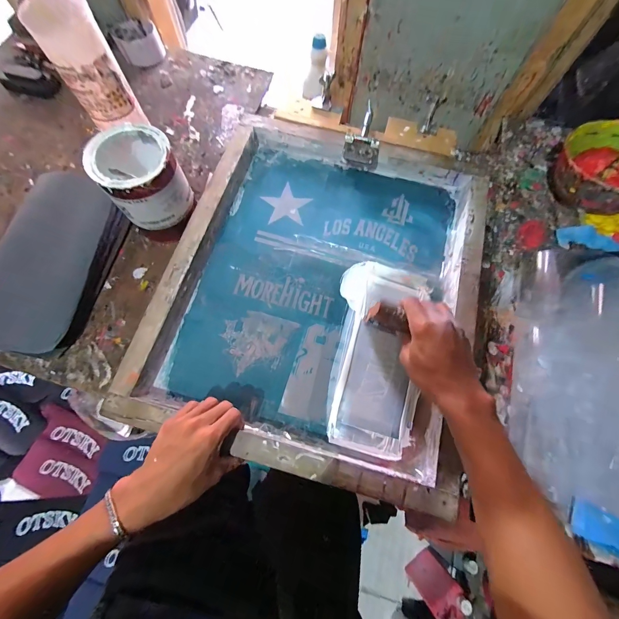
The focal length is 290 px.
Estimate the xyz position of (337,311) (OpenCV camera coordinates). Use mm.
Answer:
(45, 3, 467)

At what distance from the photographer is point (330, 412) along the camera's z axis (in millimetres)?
417

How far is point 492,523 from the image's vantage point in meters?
0.27

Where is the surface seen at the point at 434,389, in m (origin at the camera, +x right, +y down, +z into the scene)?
(0.135, 0.086, 0.315)

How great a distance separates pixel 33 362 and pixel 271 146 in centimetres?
53.2

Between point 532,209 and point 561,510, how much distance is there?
0.48 m

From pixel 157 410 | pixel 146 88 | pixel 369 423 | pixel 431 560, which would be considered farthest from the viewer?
pixel 431 560

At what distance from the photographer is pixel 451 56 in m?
0.55

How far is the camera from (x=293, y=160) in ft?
1.84

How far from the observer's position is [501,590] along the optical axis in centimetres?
25.8

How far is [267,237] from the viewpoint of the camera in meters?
0.51

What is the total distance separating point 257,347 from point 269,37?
2.21 metres

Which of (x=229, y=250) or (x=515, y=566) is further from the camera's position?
(x=229, y=250)

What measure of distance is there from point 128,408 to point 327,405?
262 mm

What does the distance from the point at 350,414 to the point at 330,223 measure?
0.32m

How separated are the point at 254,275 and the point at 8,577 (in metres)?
0.41

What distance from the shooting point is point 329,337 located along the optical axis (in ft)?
1.49

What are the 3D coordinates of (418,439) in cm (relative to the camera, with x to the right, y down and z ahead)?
(15.0, 17.9, 40.4)

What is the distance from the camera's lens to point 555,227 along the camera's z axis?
0.53 metres

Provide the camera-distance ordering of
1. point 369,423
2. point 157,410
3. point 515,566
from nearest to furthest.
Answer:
point 515,566 → point 157,410 → point 369,423

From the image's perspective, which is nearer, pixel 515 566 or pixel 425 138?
pixel 515 566

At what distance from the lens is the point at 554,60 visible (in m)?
0.52

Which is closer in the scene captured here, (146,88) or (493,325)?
(493,325)
